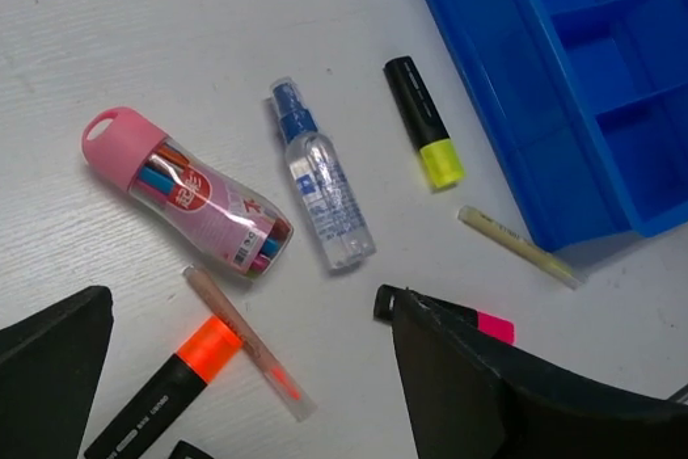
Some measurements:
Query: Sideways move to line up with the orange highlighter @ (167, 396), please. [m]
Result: 0.052 left
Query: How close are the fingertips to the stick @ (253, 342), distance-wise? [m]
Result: 0.173
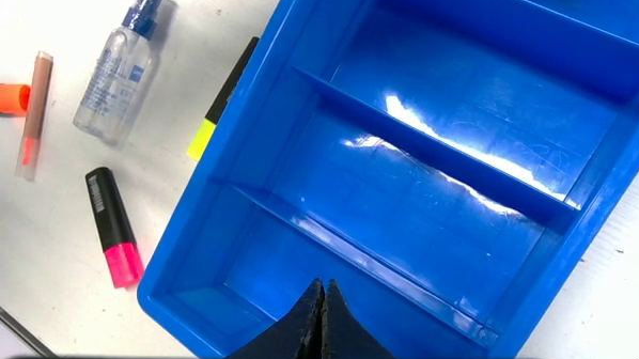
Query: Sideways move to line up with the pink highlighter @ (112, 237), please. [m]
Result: 0.188 left
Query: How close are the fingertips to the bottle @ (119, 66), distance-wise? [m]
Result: 0.304
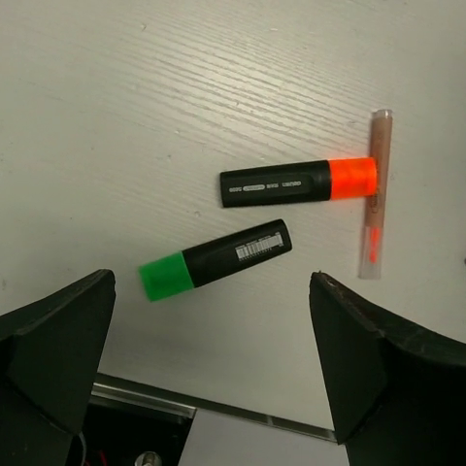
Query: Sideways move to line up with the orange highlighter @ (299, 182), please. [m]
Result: 0.054 right
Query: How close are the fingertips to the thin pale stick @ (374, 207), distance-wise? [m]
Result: 0.166
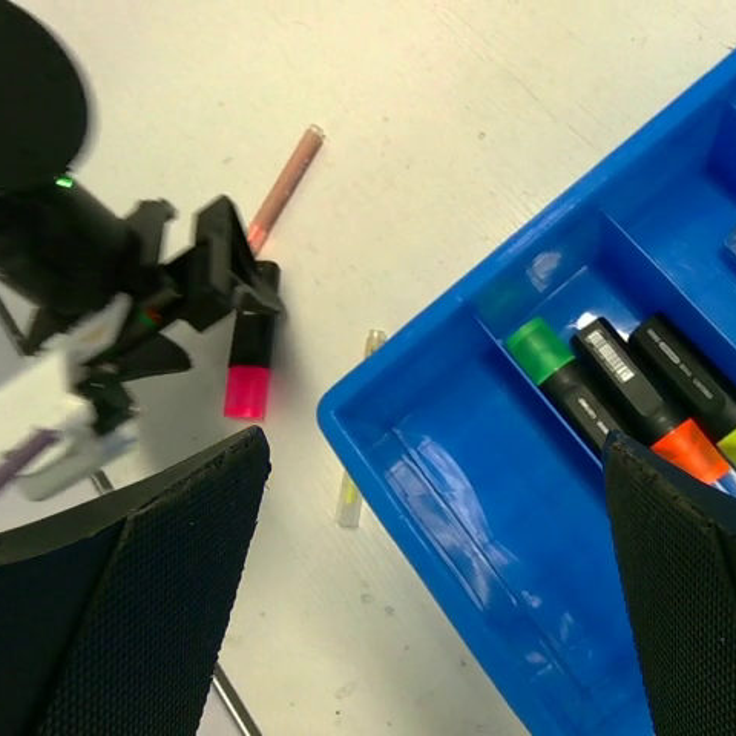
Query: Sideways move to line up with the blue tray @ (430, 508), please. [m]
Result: 0.011 left
